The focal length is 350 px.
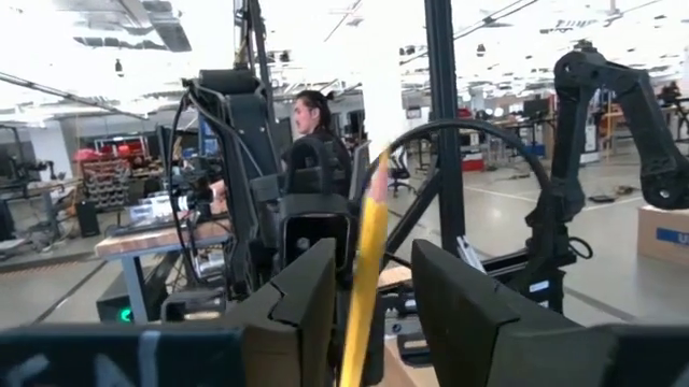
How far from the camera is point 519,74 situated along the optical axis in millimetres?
5105

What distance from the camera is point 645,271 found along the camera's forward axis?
7.827 ft

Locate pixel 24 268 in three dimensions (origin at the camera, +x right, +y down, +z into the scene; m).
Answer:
(-3.513, 0.783, 3.761)

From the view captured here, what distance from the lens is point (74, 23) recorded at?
403.1cm

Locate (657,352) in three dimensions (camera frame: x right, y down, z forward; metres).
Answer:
(0.032, 0.016, 0.036)

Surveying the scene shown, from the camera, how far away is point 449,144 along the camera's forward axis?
23.33 inches

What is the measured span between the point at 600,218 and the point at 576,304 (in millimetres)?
1915

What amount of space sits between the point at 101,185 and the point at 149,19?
226.7 cm

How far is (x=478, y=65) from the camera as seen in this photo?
5.074 metres

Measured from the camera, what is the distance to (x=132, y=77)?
4635 millimetres

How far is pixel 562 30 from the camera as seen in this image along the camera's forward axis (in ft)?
16.009

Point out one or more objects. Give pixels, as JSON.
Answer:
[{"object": "pencil", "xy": [366, 247]}]

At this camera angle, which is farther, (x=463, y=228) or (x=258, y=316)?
(x=463, y=228)

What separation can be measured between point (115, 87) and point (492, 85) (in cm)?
527.3

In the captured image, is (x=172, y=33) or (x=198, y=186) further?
(x=172, y=33)

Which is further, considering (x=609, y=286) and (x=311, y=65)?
(x=311, y=65)

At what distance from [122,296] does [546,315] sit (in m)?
1.980

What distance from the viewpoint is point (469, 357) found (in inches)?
2.68
